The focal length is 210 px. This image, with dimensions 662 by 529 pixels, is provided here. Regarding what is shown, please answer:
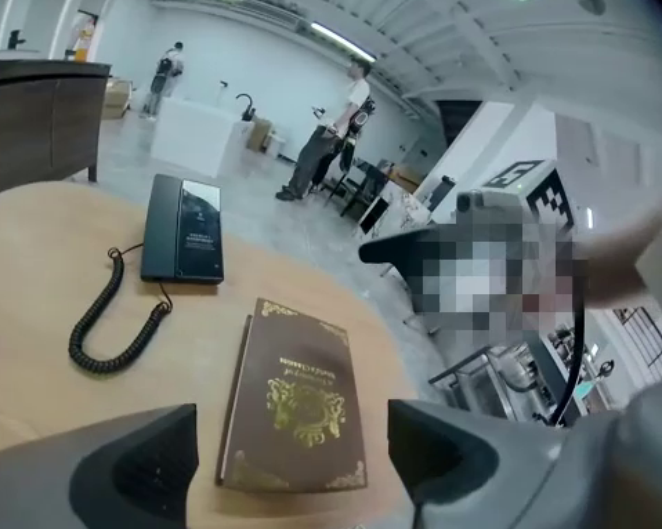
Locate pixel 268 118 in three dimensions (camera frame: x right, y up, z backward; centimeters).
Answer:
(-113.8, 307.4, -385.3)

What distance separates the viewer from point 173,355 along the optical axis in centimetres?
17.4

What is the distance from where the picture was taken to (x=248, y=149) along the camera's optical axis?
142.39 inches

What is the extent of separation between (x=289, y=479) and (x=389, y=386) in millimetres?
282

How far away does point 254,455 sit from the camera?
118 mm

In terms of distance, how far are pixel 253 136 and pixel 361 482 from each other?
467.3cm

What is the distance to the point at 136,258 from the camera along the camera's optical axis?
22.9 cm

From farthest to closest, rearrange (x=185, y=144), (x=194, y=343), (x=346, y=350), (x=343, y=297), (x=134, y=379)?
1. (x=185, y=144)
2. (x=343, y=297)
3. (x=346, y=350)
4. (x=194, y=343)
5. (x=134, y=379)

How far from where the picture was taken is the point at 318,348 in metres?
0.26

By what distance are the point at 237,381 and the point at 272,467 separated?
0.359ft

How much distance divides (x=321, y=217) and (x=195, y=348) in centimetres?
239.8

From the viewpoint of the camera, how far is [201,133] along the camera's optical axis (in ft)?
4.82

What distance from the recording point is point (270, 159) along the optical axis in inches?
148.55

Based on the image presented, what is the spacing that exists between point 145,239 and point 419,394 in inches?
58.19

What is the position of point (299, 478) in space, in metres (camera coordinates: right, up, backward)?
(-0.019, -0.183, -0.121)

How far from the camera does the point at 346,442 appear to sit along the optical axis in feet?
0.57

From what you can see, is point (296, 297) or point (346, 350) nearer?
point (346, 350)

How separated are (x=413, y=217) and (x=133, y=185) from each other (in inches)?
95.62

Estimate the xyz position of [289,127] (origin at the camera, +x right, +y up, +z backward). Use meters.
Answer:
(-0.755, 2.904, -4.058)

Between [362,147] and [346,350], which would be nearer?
[346,350]

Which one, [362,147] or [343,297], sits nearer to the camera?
[343,297]

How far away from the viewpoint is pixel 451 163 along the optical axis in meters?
2.67

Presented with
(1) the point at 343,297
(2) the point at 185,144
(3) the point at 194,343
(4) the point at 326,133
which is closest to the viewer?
(3) the point at 194,343
